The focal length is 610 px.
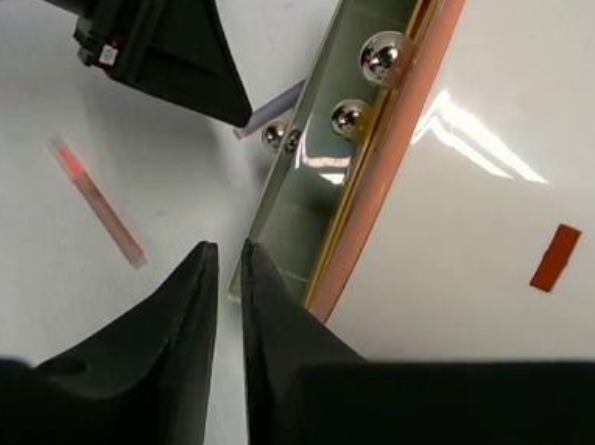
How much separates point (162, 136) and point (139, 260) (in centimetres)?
9.5

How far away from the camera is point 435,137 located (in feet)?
0.64

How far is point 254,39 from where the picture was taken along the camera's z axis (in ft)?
1.53

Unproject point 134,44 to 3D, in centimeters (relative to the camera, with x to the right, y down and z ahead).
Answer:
(-7.9, -8.6, 28.5)

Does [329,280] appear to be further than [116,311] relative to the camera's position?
No

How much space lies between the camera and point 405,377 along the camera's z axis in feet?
0.11

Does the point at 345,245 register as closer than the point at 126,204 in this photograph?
Yes

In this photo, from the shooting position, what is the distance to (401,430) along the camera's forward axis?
3.3 cm

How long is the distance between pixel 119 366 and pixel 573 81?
0.576 ft

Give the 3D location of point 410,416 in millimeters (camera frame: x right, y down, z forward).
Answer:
(6, 10, 33)

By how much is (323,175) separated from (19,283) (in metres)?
0.25

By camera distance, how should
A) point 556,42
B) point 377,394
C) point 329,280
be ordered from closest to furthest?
point 377,394
point 556,42
point 329,280

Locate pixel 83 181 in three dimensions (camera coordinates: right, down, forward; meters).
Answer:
(-0.160, -0.031, 0.446)

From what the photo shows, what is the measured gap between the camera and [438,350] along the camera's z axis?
22.9 centimetres

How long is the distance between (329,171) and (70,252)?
0.21 meters

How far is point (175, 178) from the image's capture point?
448mm

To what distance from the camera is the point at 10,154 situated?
450 millimetres

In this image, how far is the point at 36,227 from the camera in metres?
0.44

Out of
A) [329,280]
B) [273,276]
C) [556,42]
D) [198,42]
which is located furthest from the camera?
[198,42]

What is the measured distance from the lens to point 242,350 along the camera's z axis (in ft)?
0.27

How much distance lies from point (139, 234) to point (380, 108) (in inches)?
9.15

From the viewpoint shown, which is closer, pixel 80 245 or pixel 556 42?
pixel 556 42

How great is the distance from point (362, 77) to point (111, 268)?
0.742ft
